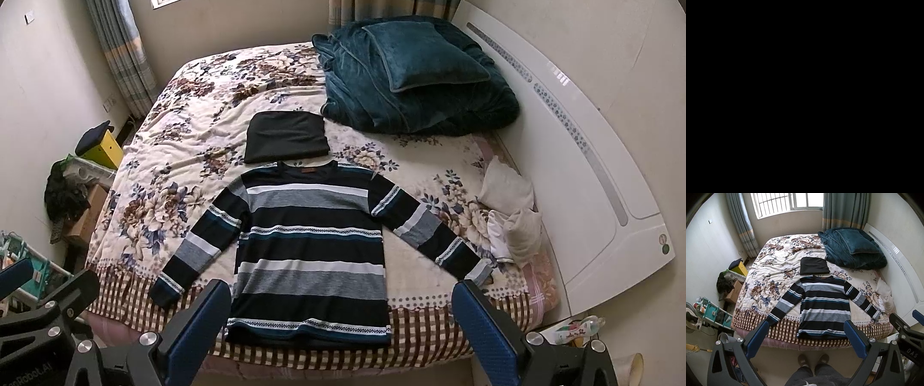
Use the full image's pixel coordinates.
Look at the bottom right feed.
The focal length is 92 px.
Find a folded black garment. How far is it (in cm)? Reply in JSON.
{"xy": [814, 266], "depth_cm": 93.9}
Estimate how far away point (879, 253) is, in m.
0.752
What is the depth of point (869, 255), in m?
0.797
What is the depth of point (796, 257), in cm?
105.4
